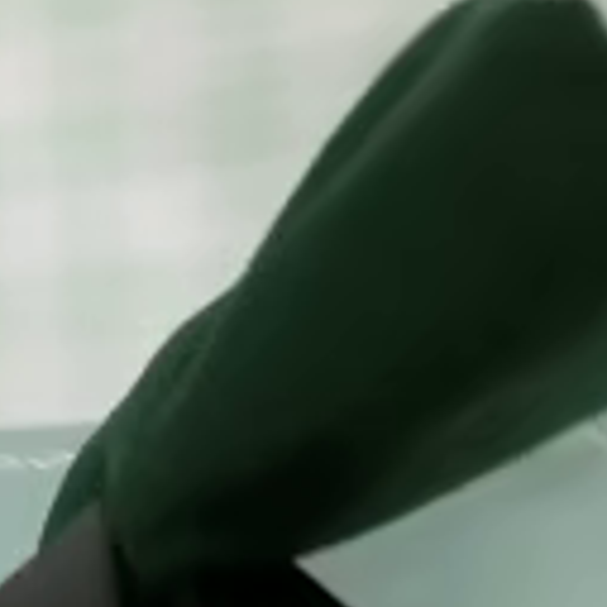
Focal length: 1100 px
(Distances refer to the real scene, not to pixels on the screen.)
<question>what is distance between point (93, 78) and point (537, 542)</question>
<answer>approx. 30.0 cm</answer>
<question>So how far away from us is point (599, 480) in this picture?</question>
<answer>approx. 48.2 cm</answer>
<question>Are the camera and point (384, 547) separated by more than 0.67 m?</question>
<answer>nope</answer>
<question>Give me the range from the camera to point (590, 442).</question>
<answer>approx. 48.3 cm</answer>
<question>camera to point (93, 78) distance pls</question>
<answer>approx. 53.8 cm</answer>
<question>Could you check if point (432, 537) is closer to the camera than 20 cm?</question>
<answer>nope</answer>
